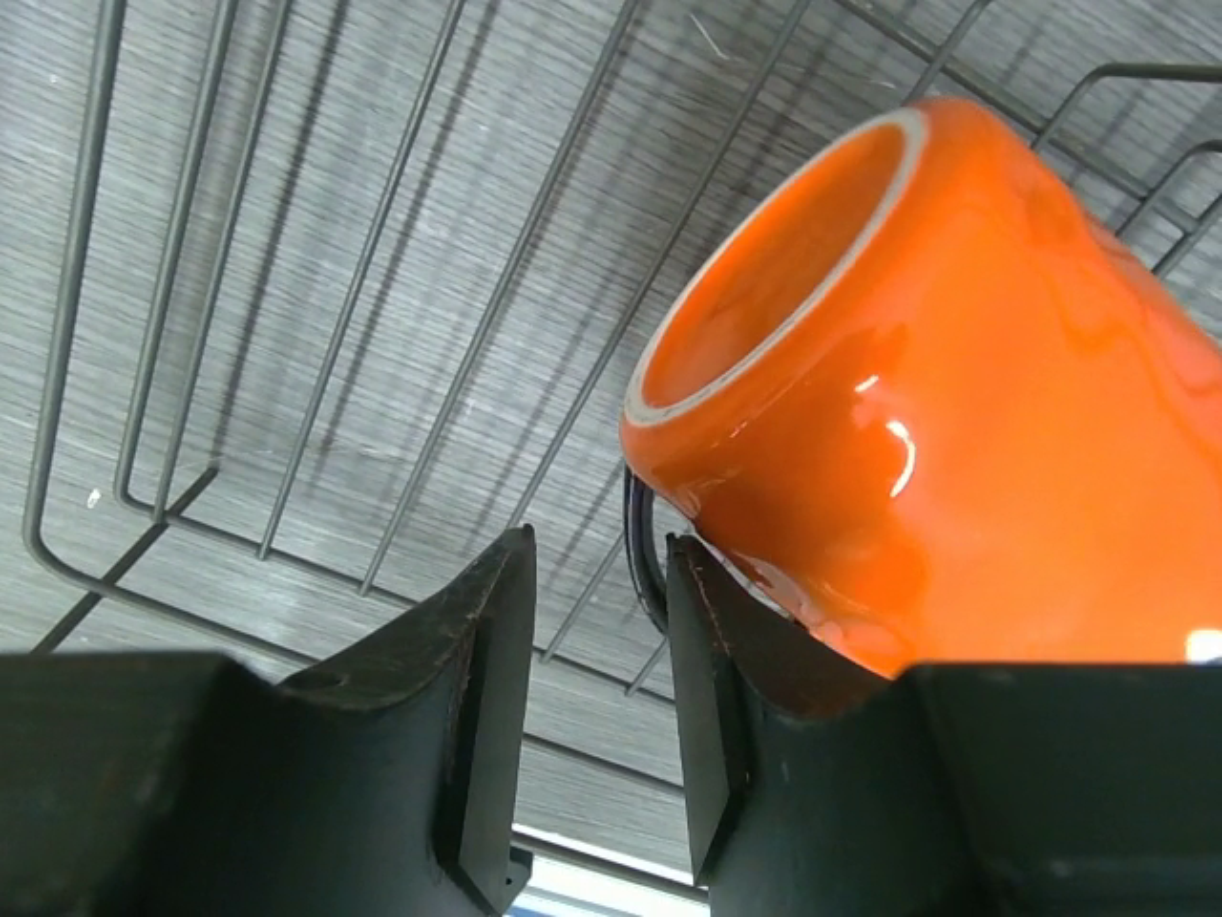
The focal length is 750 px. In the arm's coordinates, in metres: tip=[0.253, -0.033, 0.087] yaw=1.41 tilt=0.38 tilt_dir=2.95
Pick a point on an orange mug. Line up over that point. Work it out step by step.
Orange mug: pixel (923, 396)
Spot straight below the gripper: (602, 396)
Offset right in the image ≈ 0.045 m
Offset up in the image ≈ 0.045 m
Image right, in the arm's axes = (cos(yaw), sin(yaw)) = (cos(1.41), sin(1.41)) = (0.160, 0.987)
Image up, in the arm's axes = (-sin(yaw), cos(yaw)) = (-0.987, 0.160)
Move = offset right · image right + offset up · image up = 0.045 · (0.160, 0.987) + 0.045 · (-0.987, 0.160) = (-0.037, 0.052) m
Goal = tip + move = (0.253, -0.033) + (-0.037, 0.052) = (0.216, 0.019) m
Length of the move = √((-0.037)² + 0.052²) = 0.064 m
Lined up before the move (within 0.02 m)? 0.064 ≥ 0.02, so no
